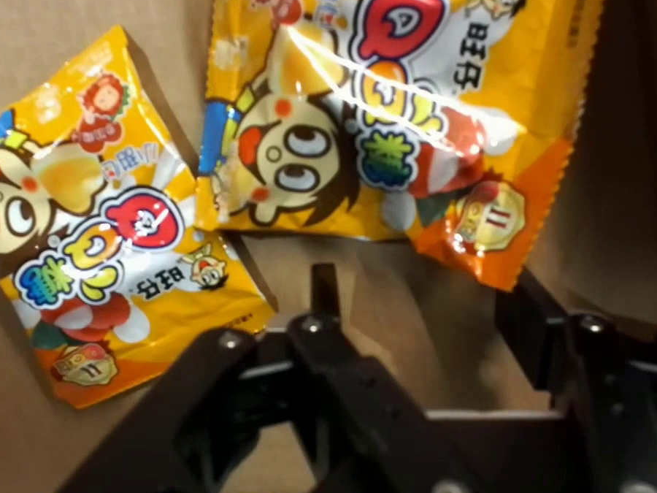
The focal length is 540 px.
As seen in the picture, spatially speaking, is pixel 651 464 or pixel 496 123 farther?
pixel 496 123

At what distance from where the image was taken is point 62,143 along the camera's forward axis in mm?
182

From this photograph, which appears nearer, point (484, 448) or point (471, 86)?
point (484, 448)

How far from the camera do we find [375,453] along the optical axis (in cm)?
7.9

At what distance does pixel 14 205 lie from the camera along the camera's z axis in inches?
7.31

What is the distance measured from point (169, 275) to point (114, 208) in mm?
30

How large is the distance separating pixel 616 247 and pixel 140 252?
0.15 metres

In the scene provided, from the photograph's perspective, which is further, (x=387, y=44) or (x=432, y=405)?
(x=432, y=405)

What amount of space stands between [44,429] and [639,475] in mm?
227

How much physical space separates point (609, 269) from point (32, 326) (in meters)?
0.20

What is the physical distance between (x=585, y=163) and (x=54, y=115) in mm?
173

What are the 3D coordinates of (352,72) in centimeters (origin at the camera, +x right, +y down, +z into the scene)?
(0.6, -4.5, 13.9)

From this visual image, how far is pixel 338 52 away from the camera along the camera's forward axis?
0.14m

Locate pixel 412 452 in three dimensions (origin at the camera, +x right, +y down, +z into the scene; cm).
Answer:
(1.2, 3.0, 7.7)

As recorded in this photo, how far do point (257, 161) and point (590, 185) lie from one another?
0.10 m

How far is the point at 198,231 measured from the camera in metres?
0.18

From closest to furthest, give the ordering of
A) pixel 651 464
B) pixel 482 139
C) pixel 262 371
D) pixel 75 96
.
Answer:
pixel 651 464 → pixel 262 371 → pixel 482 139 → pixel 75 96

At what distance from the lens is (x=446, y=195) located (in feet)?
0.47

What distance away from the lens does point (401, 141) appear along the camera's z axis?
14.0cm

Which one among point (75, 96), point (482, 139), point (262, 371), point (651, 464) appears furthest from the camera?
point (75, 96)

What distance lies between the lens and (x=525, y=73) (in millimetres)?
129

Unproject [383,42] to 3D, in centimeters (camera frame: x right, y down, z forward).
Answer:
(1.4, -5.1, 13.5)

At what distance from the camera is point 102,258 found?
18.6 centimetres
